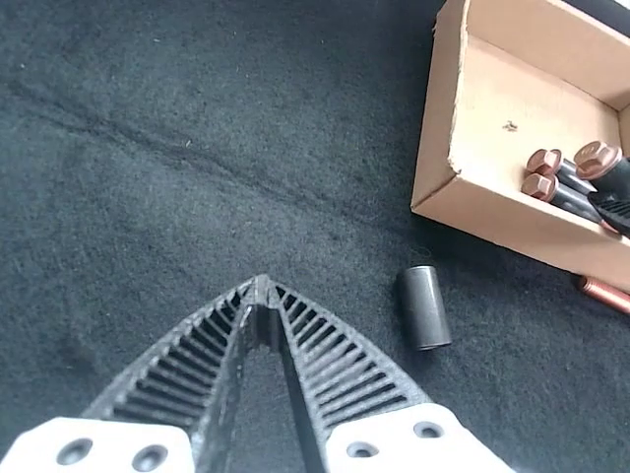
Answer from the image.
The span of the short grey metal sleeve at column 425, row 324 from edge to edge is 17 millimeters.
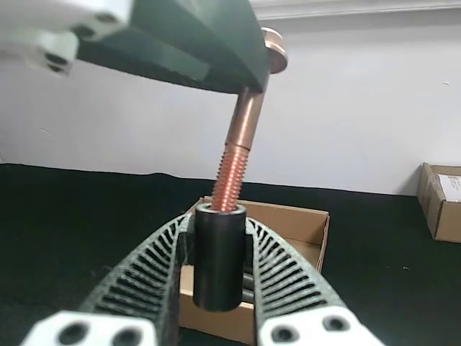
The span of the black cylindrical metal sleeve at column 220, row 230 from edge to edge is 18 millimeters.
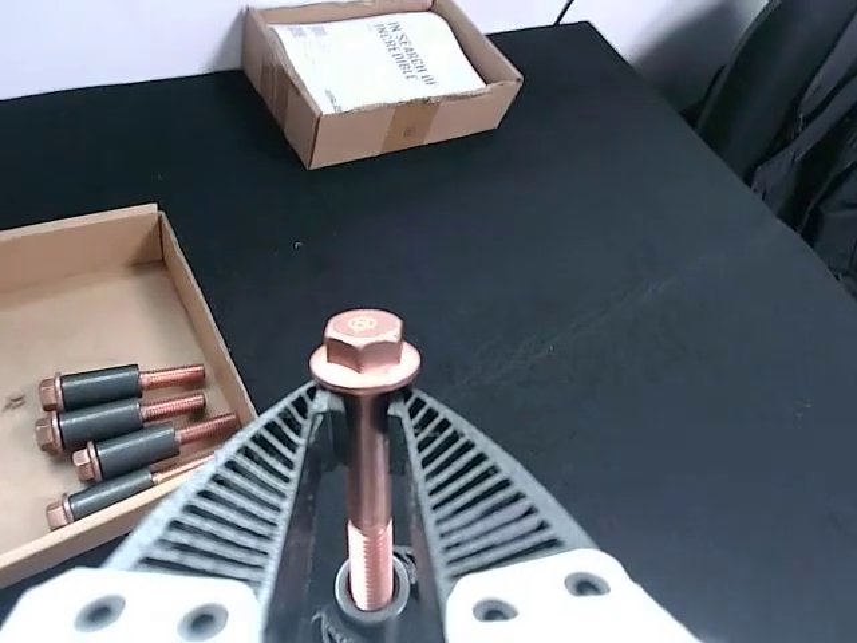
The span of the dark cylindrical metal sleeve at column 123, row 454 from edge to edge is 16 millimeters.
